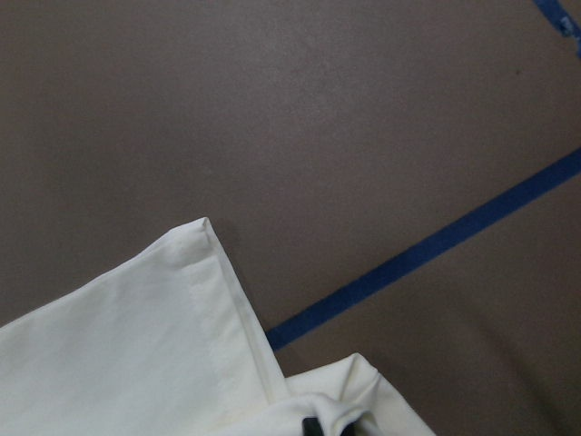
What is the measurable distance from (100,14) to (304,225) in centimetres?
17.0

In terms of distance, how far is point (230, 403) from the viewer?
0.188 meters

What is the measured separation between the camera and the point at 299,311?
0.648ft

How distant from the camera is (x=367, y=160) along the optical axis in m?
0.208

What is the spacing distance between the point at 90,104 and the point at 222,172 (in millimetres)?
86

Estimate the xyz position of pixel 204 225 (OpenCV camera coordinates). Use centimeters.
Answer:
(-4.3, 0.4, 20.6)

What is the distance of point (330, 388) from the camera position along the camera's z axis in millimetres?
180

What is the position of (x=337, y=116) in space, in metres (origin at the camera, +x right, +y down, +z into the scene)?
(0.023, -0.051, 0.214)

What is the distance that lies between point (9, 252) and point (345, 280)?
6.86 inches

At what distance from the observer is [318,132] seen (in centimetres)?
21.3

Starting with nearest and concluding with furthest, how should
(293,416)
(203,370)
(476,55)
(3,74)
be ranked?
(293,416), (203,370), (476,55), (3,74)

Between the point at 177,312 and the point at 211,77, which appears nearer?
the point at 177,312

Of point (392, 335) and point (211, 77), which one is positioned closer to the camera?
point (392, 335)

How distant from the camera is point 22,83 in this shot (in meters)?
0.237

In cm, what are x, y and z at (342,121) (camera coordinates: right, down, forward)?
(2.6, -4.8, 21.3)

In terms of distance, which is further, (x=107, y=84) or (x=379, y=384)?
(x=107, y=84)

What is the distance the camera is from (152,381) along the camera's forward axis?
193mm

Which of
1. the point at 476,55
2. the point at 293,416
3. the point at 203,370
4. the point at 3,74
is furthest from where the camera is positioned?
the point at 3,74

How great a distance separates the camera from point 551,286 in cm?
18.8

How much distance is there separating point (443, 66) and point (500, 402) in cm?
16.0

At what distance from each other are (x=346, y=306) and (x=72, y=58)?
0.203 metres

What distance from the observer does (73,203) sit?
0.720 ft

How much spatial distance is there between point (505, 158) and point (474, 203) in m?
0.027
